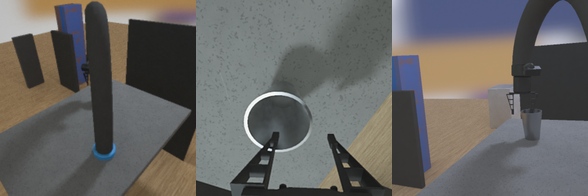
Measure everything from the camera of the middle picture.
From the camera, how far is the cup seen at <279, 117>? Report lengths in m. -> 0.218 metres
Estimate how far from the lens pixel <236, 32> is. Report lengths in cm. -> 20.6 centimetres
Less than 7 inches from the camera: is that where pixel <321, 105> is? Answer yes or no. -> no
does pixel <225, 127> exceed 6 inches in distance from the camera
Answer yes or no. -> yes
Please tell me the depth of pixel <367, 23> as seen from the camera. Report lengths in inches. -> 8.1 inches
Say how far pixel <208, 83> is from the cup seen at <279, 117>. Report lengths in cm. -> 13.3 centimetres
